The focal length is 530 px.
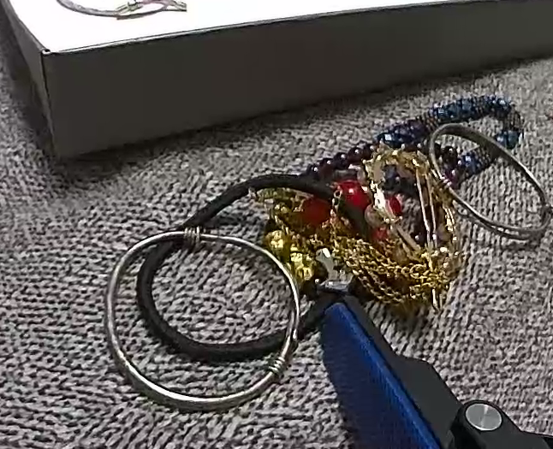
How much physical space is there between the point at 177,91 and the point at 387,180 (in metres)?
0.066

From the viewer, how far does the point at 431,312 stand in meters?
0.132

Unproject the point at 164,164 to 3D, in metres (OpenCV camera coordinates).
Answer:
(-0.034, -0.018, 0.156)

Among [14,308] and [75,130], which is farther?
[75,130]

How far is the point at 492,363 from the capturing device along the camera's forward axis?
128mm

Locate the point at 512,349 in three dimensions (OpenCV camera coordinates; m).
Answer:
(0.066, 0.034, 0.132)

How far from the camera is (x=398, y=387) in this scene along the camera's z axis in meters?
0.090

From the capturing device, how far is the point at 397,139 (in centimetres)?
18.1

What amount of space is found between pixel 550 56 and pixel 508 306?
18.2cm

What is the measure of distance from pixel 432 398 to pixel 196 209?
0.084 metres

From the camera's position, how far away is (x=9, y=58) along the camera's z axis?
7.70 inches

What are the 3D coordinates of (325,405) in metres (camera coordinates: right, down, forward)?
(0.012, 0.039, 0.111)

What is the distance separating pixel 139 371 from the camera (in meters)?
0.106

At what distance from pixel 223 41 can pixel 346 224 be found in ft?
0.206

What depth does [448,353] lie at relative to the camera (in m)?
0.126

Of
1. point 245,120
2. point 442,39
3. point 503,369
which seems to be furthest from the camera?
point 442,39

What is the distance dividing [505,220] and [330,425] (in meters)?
0.091

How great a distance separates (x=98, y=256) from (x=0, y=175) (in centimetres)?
4.9

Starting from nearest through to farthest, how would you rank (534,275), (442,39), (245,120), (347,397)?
(347,397) → (534,275) → (245,120) → (442,39)

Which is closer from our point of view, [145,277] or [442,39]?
[145,277]

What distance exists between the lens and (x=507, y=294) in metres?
0.142

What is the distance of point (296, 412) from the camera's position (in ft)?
0.355

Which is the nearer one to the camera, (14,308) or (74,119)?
(14,308)
